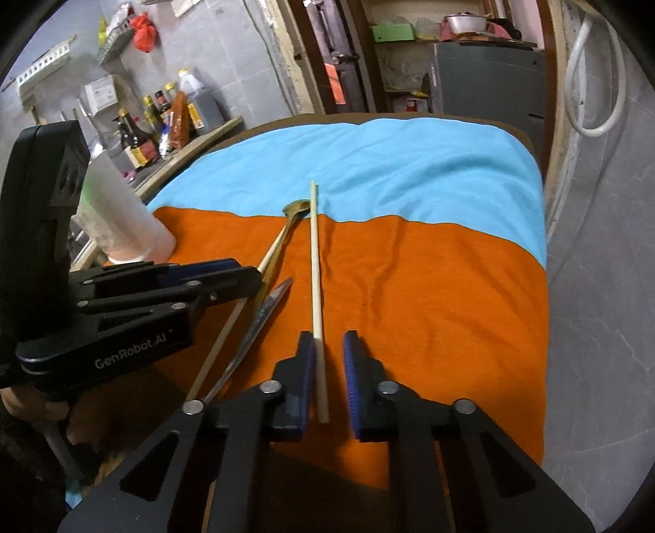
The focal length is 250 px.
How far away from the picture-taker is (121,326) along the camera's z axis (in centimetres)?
6.7

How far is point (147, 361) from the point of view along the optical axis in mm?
72

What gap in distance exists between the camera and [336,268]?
0.510 ft

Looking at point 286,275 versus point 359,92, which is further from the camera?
point 359,92

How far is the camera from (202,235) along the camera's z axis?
224mm

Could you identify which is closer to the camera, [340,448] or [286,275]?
[340,448]

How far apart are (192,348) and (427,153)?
0.769 feet

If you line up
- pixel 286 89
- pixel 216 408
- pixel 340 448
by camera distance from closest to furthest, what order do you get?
pixel 216 408 → pixel 340 448 → pixel 286 89

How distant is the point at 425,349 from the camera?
10.9 cm

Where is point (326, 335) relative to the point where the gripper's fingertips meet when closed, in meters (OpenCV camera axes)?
(0.000, -0.004, 0.001)

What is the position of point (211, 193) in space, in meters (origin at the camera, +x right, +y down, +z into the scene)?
(-0.135, -0.095, 0.267)

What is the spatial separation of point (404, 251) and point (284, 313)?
8.2 centimetres

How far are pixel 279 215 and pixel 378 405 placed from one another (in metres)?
0.175

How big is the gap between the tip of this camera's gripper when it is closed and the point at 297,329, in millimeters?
19

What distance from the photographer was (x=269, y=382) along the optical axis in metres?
0.076

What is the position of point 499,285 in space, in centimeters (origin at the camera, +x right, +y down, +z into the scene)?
(9.8, 0.7, 11.7)

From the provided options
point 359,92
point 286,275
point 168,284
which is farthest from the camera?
point 359,92

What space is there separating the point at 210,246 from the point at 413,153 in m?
0.198

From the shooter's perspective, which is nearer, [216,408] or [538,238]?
[216,408]

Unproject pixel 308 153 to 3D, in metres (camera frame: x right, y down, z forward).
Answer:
(-0.017, -0.128, 0.246)

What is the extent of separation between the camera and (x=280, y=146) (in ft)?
0.878

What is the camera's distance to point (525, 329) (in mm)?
99

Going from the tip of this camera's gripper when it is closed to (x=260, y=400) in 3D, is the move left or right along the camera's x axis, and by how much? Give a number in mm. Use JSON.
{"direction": "left", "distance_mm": 20}

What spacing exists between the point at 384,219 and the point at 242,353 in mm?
126

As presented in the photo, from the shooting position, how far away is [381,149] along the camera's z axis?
20.8 centimetres

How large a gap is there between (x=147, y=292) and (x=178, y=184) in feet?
0.998

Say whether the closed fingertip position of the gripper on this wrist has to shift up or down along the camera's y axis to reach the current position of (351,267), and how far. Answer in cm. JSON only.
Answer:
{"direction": "up", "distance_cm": 4.0}
